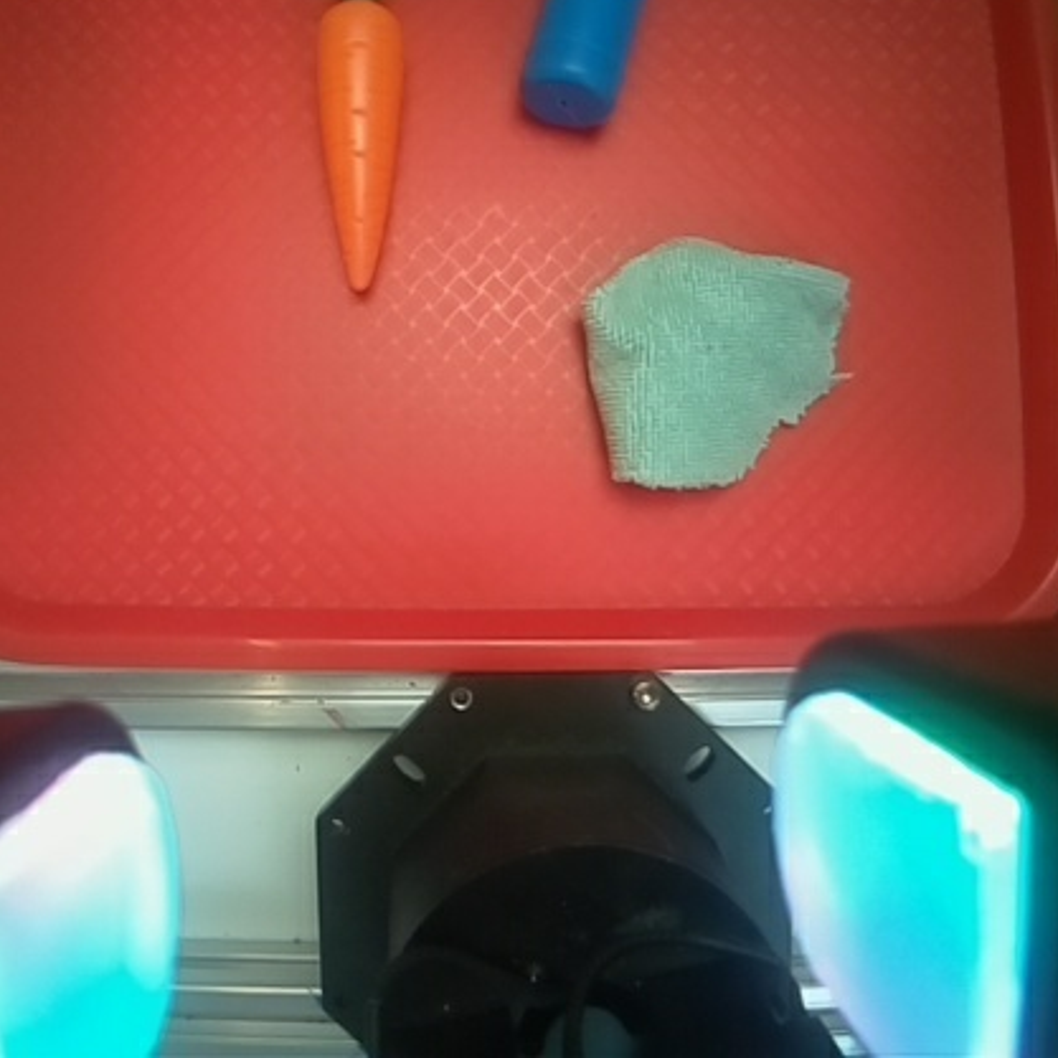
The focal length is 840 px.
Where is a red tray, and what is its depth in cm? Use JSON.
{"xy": [222, 529], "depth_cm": 29.4}
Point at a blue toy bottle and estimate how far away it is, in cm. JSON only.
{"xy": [589, 1], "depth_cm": 27.6}
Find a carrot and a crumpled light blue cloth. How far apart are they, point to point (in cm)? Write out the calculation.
Carrot: pixel (359, 105), depth ≈ 28.4 cm
Crumpled light blue cloth: pixel (706, 359), depth ≈ 29.3 cm
Gap in the image plane ≈ 14.8 cm
Depth gap = 29.3 - 28.4 = 0.9 cm
Distance = sqrt(gap in the image plane^2 + depth gap^2) = sqrt(14.8^2 + 0.9^2) = 14.8 cm
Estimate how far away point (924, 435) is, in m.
0.305
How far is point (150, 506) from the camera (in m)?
0.294
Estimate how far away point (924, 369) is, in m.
0.306
